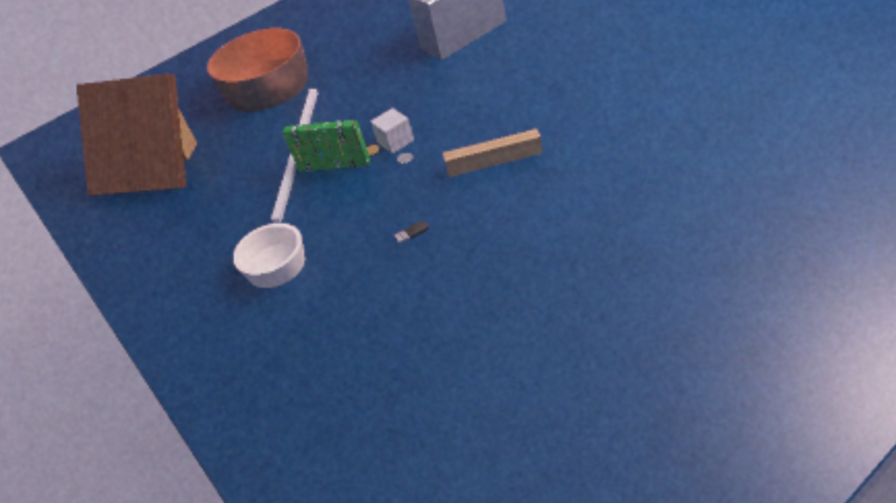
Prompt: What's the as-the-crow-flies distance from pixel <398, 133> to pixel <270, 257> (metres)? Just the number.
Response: 0.218

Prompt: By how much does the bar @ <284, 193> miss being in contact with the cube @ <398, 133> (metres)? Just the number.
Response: 0.101

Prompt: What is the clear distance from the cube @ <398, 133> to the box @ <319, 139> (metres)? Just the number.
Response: 0.025

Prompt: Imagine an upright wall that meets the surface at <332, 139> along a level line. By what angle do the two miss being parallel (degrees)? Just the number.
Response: 1

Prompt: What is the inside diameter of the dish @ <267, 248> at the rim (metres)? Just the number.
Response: 0.066

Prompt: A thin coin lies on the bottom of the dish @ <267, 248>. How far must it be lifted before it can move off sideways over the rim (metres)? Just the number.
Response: 0.023

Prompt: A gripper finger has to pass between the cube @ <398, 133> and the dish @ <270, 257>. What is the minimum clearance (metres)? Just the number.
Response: 0.168

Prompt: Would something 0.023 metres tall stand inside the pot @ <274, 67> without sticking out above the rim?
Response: yep

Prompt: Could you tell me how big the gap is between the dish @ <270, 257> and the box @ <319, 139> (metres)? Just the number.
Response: 0.120

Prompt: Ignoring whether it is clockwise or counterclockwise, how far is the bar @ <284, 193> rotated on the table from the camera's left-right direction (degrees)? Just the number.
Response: 88

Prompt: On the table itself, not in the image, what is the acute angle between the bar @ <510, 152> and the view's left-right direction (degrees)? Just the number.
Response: 9

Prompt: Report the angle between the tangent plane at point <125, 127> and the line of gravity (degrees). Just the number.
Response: 39

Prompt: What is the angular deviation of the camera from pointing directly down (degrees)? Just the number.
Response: 46

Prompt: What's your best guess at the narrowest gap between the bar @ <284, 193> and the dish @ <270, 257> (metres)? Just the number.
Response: 0.034

